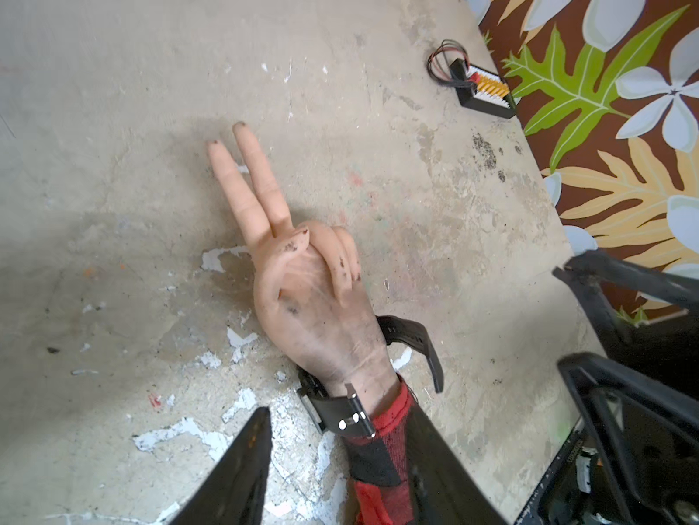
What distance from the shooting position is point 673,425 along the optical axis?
0.349 ft

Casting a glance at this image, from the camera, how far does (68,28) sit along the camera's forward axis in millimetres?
195

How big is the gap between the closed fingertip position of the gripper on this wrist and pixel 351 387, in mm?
90

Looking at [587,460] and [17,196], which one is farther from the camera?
[587,460]

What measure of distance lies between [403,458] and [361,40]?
1.356 feet

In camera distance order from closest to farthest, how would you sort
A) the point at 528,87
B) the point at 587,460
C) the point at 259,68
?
the point at 259,68 < the point at 587,460 < the point at 528,87

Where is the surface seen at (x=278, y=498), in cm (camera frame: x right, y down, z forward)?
(-4.7, 14.7, 19.6)

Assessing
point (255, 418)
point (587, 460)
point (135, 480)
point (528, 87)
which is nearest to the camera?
point (255, 418)

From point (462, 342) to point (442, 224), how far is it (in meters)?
0.129

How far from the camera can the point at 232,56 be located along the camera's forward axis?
260 millimetres

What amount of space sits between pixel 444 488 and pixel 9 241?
233 millimetres

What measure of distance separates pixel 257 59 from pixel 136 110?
122 mm

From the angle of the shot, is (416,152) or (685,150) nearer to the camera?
(416,152)

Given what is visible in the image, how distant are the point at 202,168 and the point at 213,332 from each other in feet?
0.380

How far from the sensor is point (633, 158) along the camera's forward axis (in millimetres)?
502

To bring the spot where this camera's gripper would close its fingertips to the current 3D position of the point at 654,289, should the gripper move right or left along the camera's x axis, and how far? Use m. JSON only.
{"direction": "right", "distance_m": 0.141}

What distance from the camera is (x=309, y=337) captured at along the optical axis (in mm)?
172

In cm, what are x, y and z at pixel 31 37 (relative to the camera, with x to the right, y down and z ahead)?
(-20.7, -13.7, 18.2)

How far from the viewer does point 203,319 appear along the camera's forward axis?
19.7 centimetres

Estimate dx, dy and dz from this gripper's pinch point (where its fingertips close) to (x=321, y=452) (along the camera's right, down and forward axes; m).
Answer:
(-0.018, 0.082, 0.122)

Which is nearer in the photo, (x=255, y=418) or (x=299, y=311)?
(x=255, y=418)

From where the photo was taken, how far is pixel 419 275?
31.6 centimetres

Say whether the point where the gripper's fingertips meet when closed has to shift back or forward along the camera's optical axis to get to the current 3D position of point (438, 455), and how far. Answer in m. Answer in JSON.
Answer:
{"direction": "back", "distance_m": 0.022}

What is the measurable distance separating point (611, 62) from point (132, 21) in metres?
0.676

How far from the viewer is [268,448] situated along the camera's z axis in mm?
90

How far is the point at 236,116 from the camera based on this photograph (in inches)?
9.72

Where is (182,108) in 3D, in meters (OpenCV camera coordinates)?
(-0.131, -0.113, 0.224)
